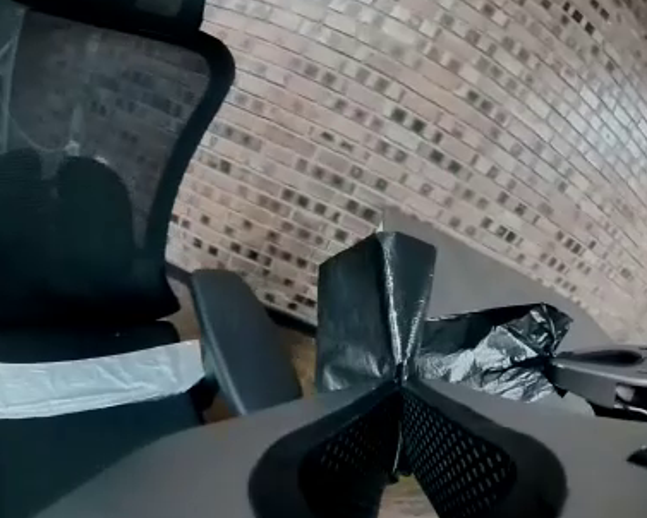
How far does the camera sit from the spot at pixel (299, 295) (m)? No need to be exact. 1.16 m
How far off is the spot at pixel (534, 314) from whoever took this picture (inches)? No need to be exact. 7 in
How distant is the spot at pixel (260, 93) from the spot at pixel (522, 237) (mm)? 1141 mm
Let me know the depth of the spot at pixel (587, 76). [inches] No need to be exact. 19 in
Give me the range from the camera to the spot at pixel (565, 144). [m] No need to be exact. 0.63 m
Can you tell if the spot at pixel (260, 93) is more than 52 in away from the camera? no
